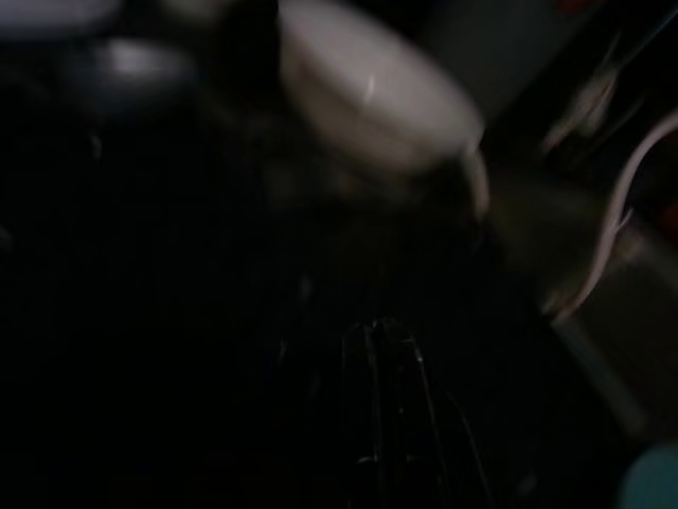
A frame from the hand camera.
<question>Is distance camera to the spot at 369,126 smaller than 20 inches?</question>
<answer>Yes.</answer>
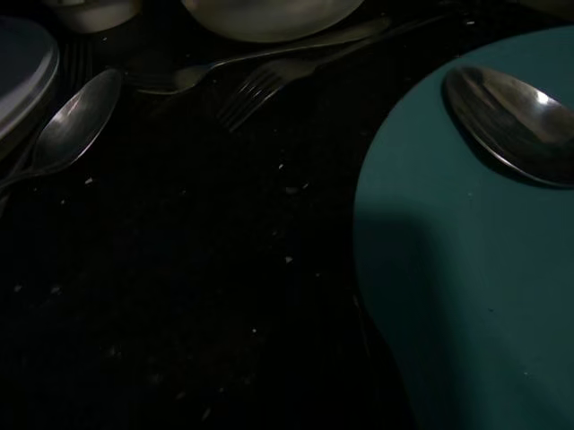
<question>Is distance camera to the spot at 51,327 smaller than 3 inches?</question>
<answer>No.</answer>
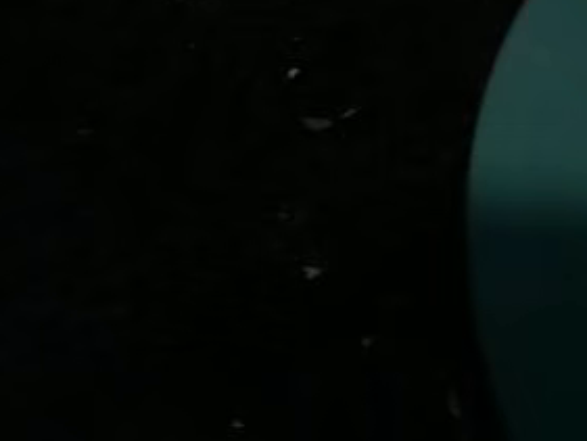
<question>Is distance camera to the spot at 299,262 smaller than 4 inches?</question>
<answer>No.</answer>
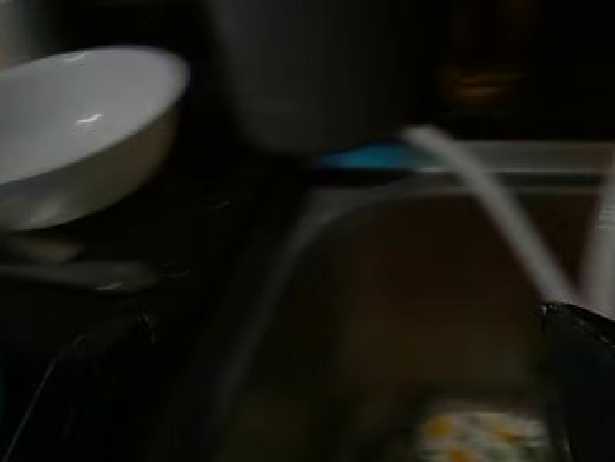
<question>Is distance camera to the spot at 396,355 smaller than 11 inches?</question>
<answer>No.</answer>
